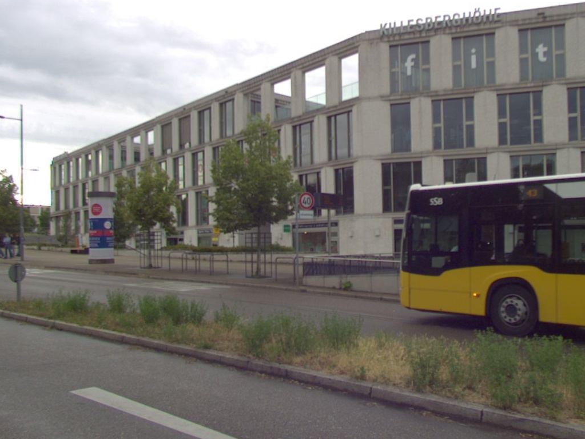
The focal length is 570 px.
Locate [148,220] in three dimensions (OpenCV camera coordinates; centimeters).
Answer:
(-695, 4, 2814)

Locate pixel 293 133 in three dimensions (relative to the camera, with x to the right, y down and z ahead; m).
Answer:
(0.14, -6.69, 46.01)

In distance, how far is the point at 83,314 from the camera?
1087cm

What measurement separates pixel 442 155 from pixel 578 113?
8662mm

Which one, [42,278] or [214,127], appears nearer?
[42,278]

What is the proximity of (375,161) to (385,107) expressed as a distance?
361cm

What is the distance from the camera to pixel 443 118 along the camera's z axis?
3776cm

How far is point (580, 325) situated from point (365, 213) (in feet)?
97.6

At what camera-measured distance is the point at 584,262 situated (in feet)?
32.3

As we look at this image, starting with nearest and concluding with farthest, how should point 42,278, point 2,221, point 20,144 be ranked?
point 42,278
point 20,144
point 2,221

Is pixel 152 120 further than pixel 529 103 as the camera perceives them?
Yes

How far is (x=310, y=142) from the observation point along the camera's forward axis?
44.2 meters

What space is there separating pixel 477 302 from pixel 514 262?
3.37ft

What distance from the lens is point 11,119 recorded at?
39002 mm

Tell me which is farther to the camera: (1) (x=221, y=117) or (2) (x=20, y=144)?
(1) (x=221, y=117)

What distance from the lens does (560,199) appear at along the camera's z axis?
9708 millimetres

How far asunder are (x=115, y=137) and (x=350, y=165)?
44.9 metres

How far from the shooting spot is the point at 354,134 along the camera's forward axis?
39.9 meters

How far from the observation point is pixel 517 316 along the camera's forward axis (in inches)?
405

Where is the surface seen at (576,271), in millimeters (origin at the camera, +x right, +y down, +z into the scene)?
(4798, 848, 9414)

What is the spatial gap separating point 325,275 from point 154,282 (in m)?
7.77

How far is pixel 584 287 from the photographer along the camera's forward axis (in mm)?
9306

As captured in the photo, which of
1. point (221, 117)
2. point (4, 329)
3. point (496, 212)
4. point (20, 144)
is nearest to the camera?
point (4, 329)
